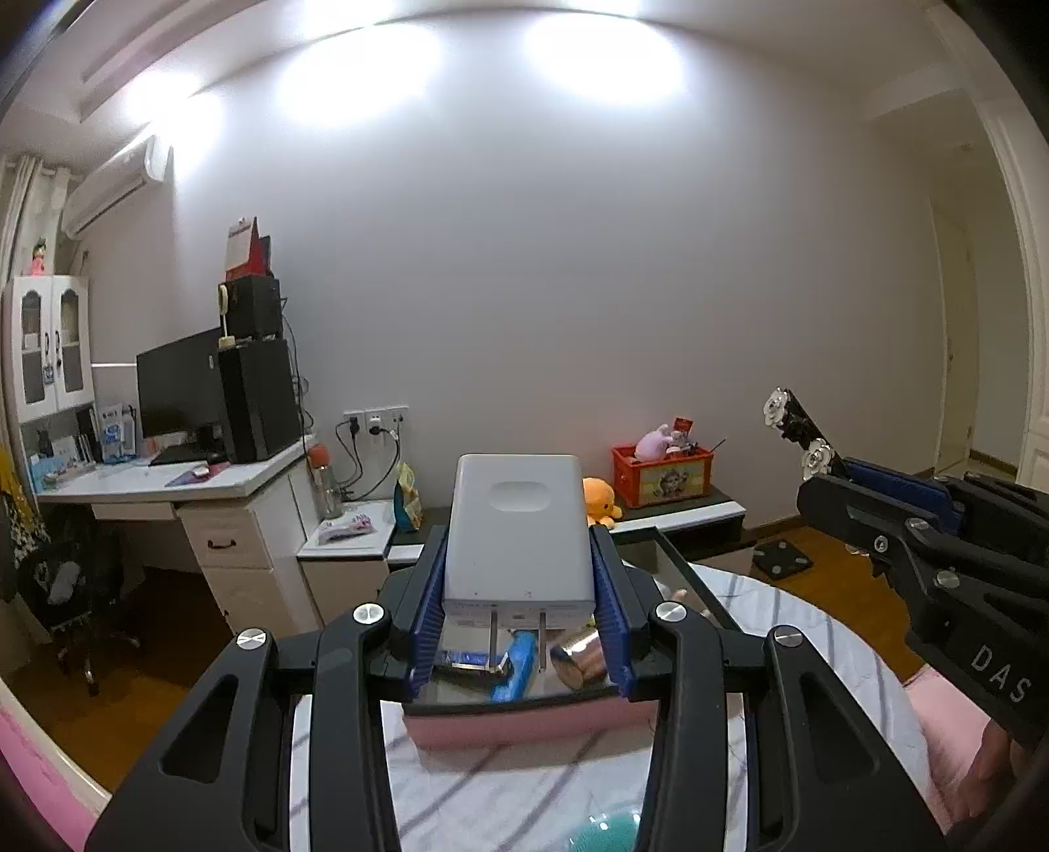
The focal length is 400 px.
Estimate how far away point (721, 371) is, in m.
1.48
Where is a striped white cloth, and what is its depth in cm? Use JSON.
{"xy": [525, 779], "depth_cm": 21.3}
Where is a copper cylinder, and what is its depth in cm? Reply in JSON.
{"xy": [577, 658], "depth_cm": 29.2}
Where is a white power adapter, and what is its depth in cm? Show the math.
Position in the image: (518, 527)
Endpoints: (446, 550), (590, 551)
Apparent size = √((590 - 446)² + (551 - 550)²) = 144 px
True size ≈ 3.7 cm
Distance from the camera = focal length × true size / apparent size = 400 × 3.7 / 144 = 10.3 cm
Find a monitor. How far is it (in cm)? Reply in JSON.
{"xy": [184, 394], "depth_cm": 114.6}
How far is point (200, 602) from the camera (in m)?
1.36
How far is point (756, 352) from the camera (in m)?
1.47
